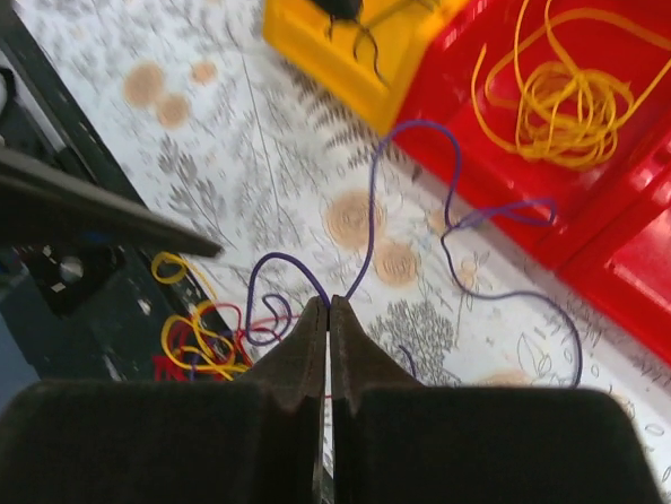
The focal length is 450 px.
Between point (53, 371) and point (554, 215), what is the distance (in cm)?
36.1

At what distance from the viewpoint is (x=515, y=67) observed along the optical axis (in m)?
0.255

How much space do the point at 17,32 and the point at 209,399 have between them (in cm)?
52.1

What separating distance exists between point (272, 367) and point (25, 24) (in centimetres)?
48.7

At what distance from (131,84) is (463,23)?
0.276 metres

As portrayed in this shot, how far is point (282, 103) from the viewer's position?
1.065 feet

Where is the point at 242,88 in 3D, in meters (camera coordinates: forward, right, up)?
(0.336, -0.071, 0.124)

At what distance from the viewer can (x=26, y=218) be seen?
87 mm

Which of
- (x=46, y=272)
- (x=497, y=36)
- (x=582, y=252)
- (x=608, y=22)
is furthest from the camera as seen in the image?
(x=46, y=272)

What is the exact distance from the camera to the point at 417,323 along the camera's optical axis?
0.275m

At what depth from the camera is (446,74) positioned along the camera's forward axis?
0.782 feet

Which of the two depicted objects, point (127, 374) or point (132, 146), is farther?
point (132, 146)

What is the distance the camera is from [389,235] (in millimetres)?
289

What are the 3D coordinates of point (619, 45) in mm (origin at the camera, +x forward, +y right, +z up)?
(268, 174, 126)

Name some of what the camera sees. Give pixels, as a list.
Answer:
- purple cable [371,207]

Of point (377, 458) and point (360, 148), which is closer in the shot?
point (377, 458)

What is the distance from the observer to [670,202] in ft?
0.599

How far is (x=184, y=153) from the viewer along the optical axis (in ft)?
1.111
